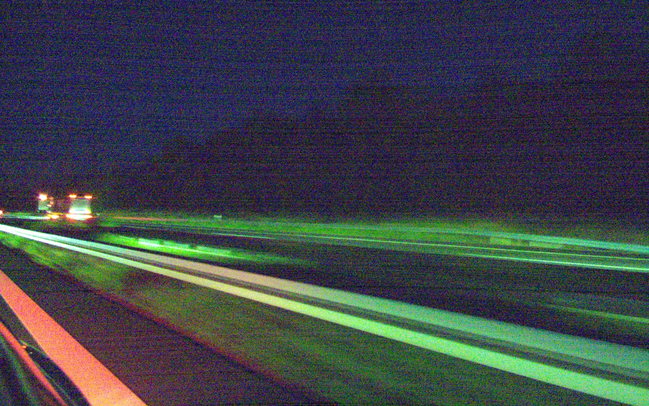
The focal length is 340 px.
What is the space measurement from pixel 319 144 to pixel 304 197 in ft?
19.7

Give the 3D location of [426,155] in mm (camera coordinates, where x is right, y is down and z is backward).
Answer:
(8615, -3625, -27156)

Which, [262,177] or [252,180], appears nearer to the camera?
[262,177]

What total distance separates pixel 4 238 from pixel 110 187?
215ft

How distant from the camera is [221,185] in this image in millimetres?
45190

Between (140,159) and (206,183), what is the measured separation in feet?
75.4

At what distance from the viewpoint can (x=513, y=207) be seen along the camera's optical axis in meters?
24.3

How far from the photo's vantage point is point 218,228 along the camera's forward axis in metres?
38.3

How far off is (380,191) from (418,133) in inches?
241

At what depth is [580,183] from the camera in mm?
21042

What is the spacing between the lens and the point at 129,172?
79208 mm

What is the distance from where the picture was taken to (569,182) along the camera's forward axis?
71.3ft

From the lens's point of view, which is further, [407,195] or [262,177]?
[262,177]

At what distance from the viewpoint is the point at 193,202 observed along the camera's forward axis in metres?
51.0

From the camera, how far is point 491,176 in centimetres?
2511

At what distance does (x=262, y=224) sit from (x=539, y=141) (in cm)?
2416

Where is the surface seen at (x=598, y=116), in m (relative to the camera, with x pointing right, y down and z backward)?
(18.05, -5.38, -21.83)

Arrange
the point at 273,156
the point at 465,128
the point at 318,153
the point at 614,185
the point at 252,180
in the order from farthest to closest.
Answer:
the point at 252,180, the point at 273,156, the point at 318,153, the point at 465,128, the point at 614,185

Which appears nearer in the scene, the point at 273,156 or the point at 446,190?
the point at 446,190

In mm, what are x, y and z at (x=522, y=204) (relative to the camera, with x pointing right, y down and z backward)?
(14038, 192, -23313)

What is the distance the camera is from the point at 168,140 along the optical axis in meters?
60.7

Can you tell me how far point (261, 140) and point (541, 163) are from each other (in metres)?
30.5

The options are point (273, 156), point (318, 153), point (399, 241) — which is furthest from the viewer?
point (273, 156)
